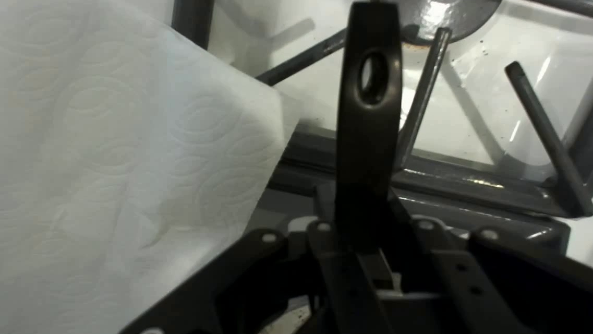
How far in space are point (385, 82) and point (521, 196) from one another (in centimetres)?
16.3

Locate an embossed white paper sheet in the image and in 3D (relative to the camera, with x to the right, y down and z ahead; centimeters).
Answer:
(80, 156), at (-12.7, -0.6, 22.2)

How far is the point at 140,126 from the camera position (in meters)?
0.218

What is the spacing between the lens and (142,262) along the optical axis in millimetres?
232

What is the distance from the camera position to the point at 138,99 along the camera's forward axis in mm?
213

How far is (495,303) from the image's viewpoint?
0.085 m

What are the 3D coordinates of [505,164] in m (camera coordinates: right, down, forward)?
(0.141, -0.002, 0.262)

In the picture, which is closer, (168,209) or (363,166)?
(363,166)

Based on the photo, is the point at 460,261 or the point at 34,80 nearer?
the point at 460,261

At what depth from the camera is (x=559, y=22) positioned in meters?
0.231

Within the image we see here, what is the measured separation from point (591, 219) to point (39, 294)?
0.366 meters

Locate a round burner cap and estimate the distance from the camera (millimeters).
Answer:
[440,10], 201 millimeters

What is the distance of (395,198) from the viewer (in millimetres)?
153

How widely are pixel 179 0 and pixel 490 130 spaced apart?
20.6 centimetres

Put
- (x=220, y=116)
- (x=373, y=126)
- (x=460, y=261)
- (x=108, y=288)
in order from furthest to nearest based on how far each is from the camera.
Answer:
(x=108, y=288) → (x=220, y=116) → (x=373, y=126) → (x=460, y=261)

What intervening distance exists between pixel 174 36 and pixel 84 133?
0.271ft

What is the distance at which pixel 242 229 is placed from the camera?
0.685 ft

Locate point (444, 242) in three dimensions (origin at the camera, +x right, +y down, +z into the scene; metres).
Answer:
(0.045, 0.023, 0.119)

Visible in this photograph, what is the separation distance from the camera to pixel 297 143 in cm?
22.3
